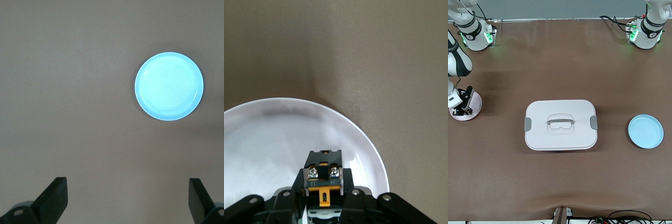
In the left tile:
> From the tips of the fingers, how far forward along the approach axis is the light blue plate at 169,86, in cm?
~41.8 centimetres
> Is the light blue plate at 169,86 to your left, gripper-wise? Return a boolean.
false
